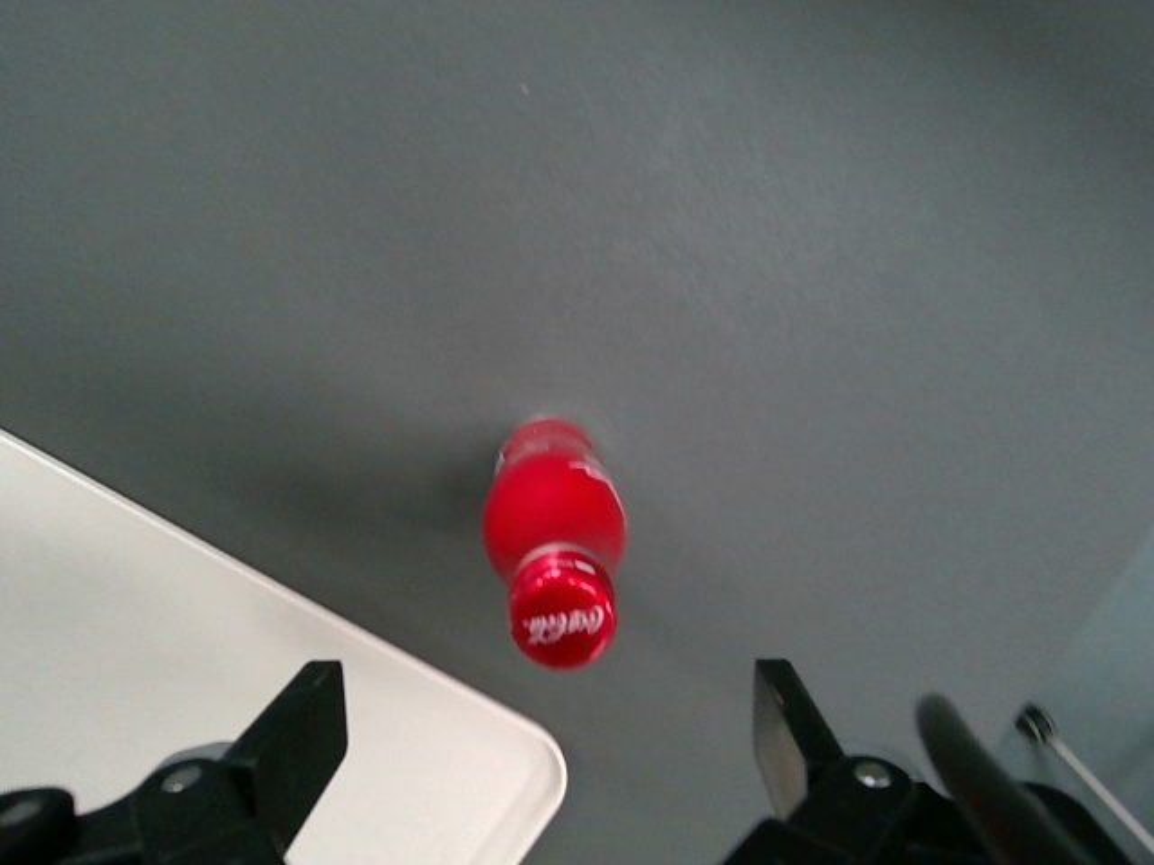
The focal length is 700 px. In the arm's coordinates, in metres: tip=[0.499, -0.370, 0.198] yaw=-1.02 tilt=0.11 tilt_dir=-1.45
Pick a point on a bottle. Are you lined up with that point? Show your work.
Bottle: pixel (556, 539)
Going straight down, the gripper lands at: (539, 639)
Offset right in the image ≈ 0.007 m
Offset up in the image ≈ 0.017 m
Image right, in the arm's axes = (cos(yaw), sin(yaw)) = (cos(-1.02), sin(-1.02)) = (0.523, -0.852)
Image up, in the arm's axes = (-sin(yaw), cos(yaw)) = (0.852, 0.523)
Move = offset right × image right + offset up × image up = 0.007 × (0.523, -0.852) + 0.017 × (0.852, 0.523) = (0.018, 0.003) m
Goal = tip + move = (0.499, -0.370) + (0.018, 0.003) = (0.517, -0.367) m
Length of the move = √(0.018² + 0.003²) = 0.018 m
Lined up (within 0.02 m)? 0.018 < 0.02, so yes
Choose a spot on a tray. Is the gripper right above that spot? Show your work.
Tray: pixel (401, 750)
Going straight down, the gripper lands at: (539, 639)
Offset right in the image ≈ -0.070 m
Offset up in the image ≈ -0.143 m
Image right, in the arm's axes = (cos(yaw), sin(yaw)) = (cos(-1.02), sin(-1.02)) = (0.523, -0.852)
Image up, in the arm's axes = (-sin(yaw), cos(yaw)) = (0.852, 0.523)
Move = offset right × image right + offset up × image up = -0.070 × (0.523, -0.852) + (-0.143) × (0.852, 0.523) = (-0.158, -0.015) m
Goal = tip + move = (0.499, -0.370) + (-0.158, -0.015) = (0.341, -0.385) m
Length of the move = √((-0.158)² + (-0.015)²) = 0.159 m
Lined up (within 0.02 m)? 0.159 ≥ 0.02, so no
